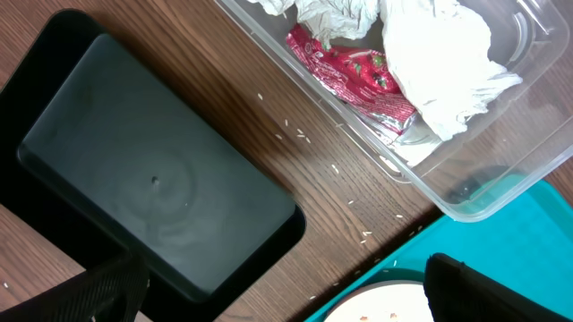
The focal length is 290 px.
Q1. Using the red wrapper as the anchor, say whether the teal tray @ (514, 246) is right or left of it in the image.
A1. right

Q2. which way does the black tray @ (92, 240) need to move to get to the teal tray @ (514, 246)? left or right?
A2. right

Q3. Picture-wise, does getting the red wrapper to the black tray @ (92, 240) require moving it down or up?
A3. down

